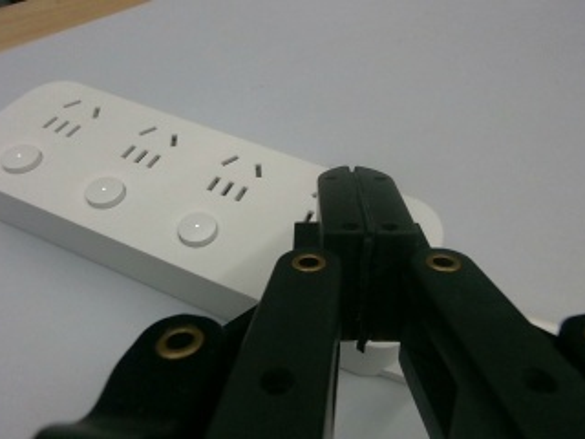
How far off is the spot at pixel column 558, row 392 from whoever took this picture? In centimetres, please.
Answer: About 5 cm
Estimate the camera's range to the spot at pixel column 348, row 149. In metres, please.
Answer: About 0.23 m
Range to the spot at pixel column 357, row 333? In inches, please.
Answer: About 4 in
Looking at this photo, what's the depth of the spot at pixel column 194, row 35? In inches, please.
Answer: About 12 in
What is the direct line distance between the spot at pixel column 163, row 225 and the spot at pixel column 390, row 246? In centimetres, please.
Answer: About 10 cm
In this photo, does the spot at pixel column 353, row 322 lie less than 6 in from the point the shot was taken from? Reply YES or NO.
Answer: YES
